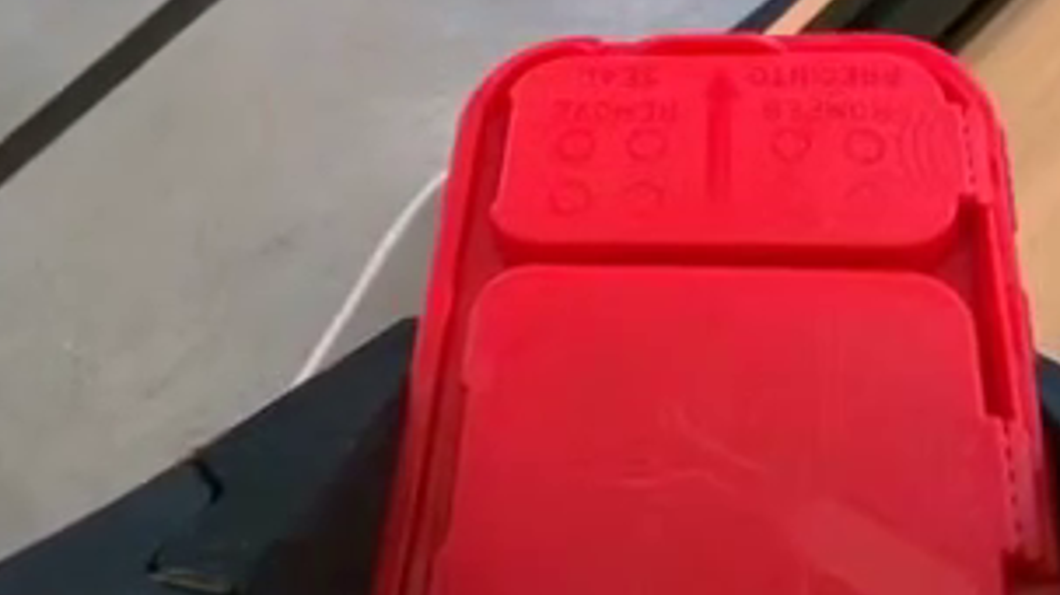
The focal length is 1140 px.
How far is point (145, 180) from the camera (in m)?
1.435
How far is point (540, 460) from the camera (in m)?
0.081
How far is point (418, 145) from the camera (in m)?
1.350
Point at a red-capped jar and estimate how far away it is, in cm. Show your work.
Pixel: (715, 421)
Edges: (407, 413), (1037, 413)
Size in pixels = 1037 - 407 = 630 px
True size ≈ 4.7 cm
Distance = focal length · true size / size in pixels = 1140 · 4.7 / 630 = 8.5 cm
